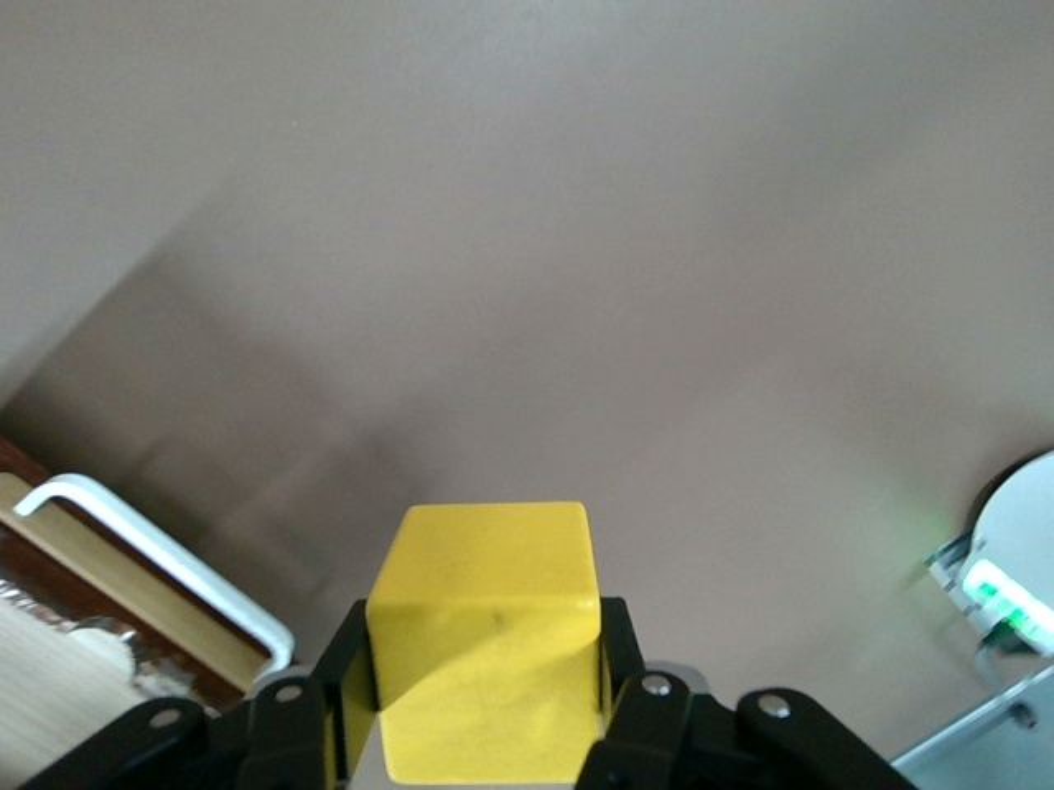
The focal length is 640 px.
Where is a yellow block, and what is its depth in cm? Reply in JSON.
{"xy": [485, 599], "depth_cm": 13.2}
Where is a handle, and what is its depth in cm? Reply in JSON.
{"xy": [86, 492], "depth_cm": 32.7}
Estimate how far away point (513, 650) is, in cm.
13.3
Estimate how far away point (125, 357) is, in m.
0.448
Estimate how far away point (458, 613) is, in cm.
13.2
